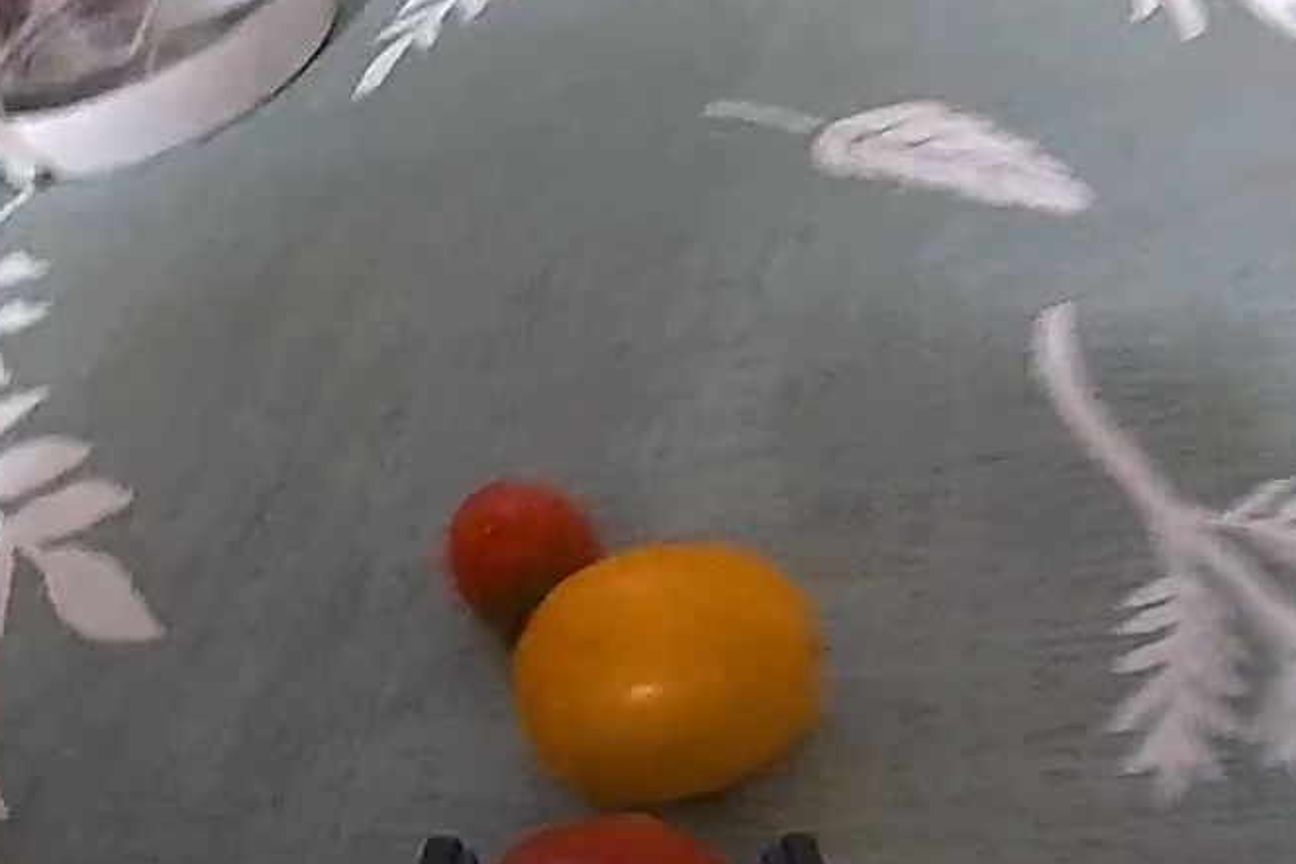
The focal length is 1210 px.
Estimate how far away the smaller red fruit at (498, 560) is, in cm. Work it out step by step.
True size: about 2.5 cm
Opposite edges: (461, 598), (566, 492)
Size in pixels = sqrt((566 - 461)^2 + (598 - 492)^2) = 149 px
Distance = focal length * true size / size in pixels = 1210 * 2.5 / 149 = 20.3 cm
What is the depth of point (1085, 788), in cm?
16.9
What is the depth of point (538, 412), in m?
0.248
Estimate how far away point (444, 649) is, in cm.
21.2
